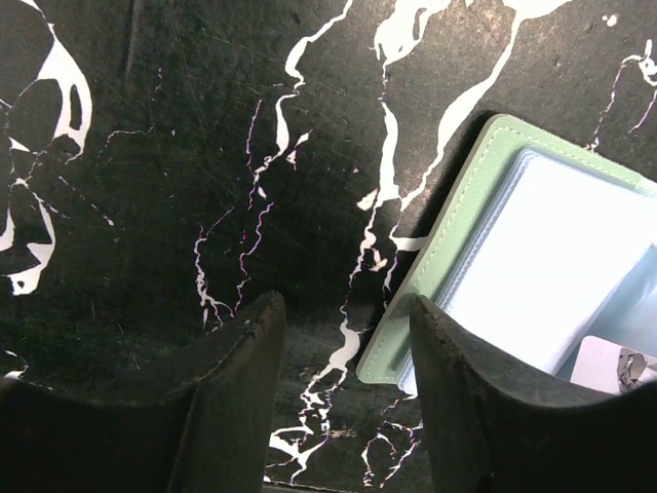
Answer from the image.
| distance from the surface at [299, 153] to the surface at [257, 41] | 1.2 inches. |
| depth of the surface at [439, 399] | 3.8 inches. |
| distance the surface at [439, 399] to the surface at [191, 259] | 3.4 inches. |
| the surface at [259, 456] to the surface at [288, 31] straight line | 4.2 inches. |
| depth at the surface at [239, 157] | 5.0 inches. |
| the surface at [259, 456]-the surface at [191, 259] closer to camera | The surface at [259, 456]. |
| the surface at [257, 41] distance to camera | 4.5 inches. |
